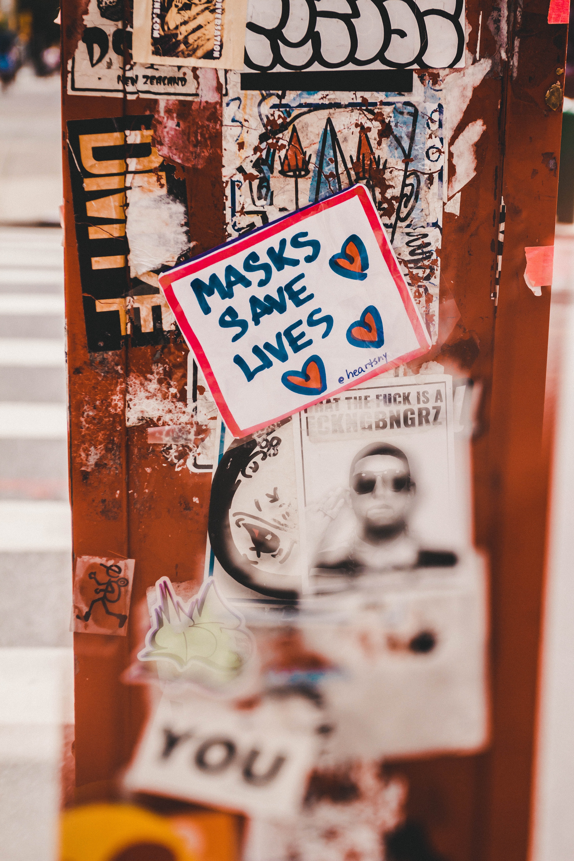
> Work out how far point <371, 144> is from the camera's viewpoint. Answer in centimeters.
47.6 cm, roughly.
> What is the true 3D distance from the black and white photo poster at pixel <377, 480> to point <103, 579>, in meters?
Around 0.175 m.
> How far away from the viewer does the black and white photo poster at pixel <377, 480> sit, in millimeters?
Estimated at 514 mm.
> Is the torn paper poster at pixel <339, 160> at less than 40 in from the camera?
yes
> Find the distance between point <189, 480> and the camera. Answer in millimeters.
Point <189, 480> sits about 509 mm away.
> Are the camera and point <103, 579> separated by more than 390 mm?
yes
